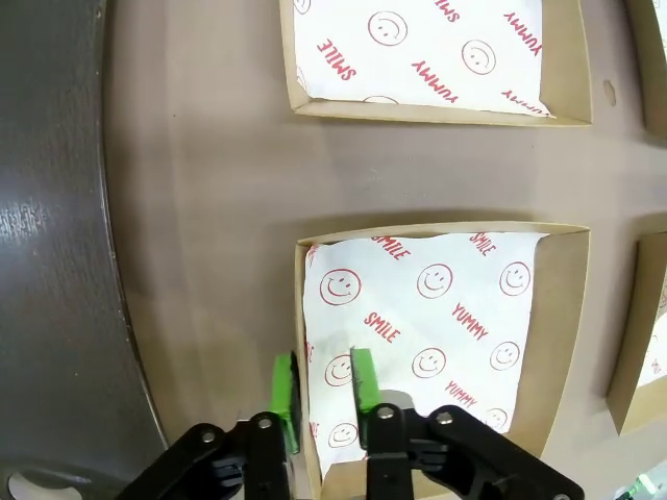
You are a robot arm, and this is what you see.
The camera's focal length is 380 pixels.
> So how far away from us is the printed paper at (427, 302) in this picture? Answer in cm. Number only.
17.6
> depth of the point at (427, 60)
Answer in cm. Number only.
14.9
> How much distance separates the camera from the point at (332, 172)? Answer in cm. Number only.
16.2
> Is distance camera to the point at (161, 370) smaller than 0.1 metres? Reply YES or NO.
NO
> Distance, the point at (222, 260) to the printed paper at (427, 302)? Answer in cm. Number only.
9.8
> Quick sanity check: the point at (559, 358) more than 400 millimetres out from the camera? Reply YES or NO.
NO
